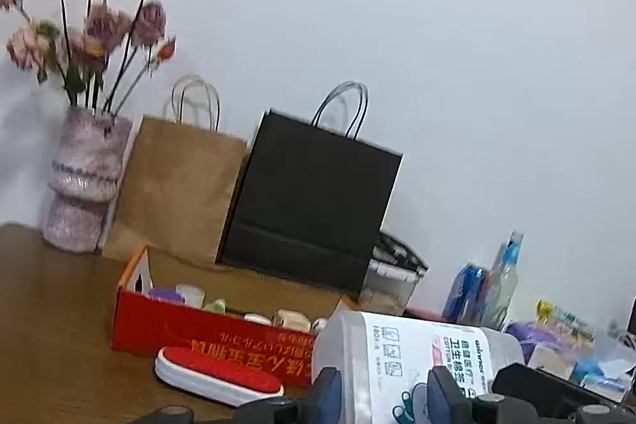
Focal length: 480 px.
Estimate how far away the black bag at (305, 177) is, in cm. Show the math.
True span ≈ 25.6 cm
Endpoints: (247, 160), (387, 201)
Span in the image = √((387 − 247)² + (201 − 160)²) = 146 px
Depth = focal length × true span ÷ span in the image = 480 × 25.6 ÷ 146 = 84.2 cm
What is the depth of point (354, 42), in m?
0.88
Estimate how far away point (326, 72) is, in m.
0.88
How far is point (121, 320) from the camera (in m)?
0.45
